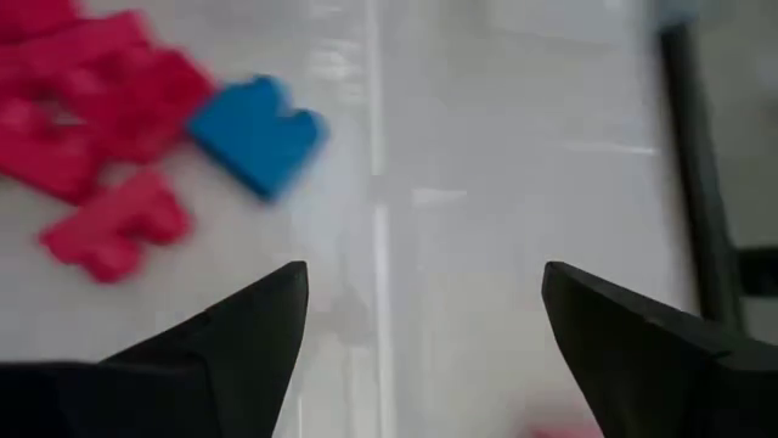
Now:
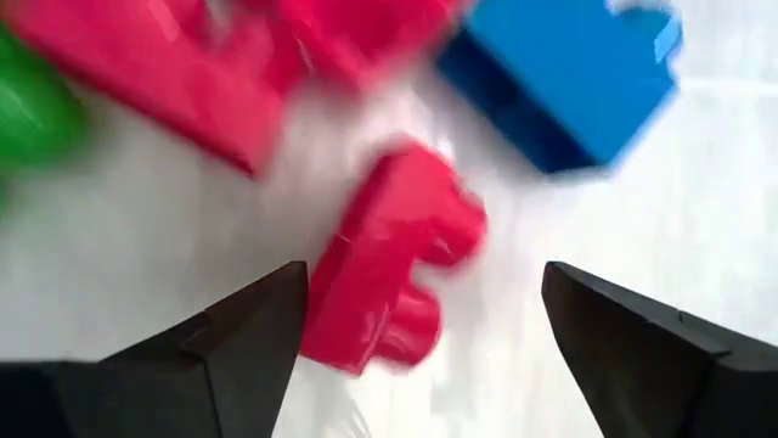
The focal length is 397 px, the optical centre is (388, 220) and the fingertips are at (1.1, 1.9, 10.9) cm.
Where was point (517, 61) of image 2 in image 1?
[219, 142]
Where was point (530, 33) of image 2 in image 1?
[227, 129]
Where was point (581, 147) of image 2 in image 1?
[257, 183]
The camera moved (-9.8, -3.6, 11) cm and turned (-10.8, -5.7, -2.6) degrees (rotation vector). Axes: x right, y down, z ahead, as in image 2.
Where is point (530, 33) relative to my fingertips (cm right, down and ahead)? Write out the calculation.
Same point in image 1: (227, 129)
Lens distortion: small
Corrected for the turn = (227, 129) rotated by (10.8, 5.7, 2.6) degrees = (269, 44)
Parallax in x = 269 - 530 = -261 px
Pixels from centre = 269 - 388 = -119 px
Depth = (focal length × move right - pixels from centre × move ahead) / parallax = (397 × (-9.8) - (-119) × 11) / (-261) = (-3890.6 - (-1309)) / (-261) = -2581.6 / (-261) = 9.9 cm
Right of the camera = (x - centre x) × depth / focal length = (530 - 388) × 9.9 / 397 = 3.5 cm
Down from the camera = (y - centre y) × depth / focal length = (33 - 220) × 9.9 / 397 = -4.7 cm
From the fingertips = (right, down, depth) - fingertips = (3.5, -4.7, 9.9) - (1.1, 1.9, 10.9) = (2.4, -6.6, -1.0) cm
Between the fingers? no
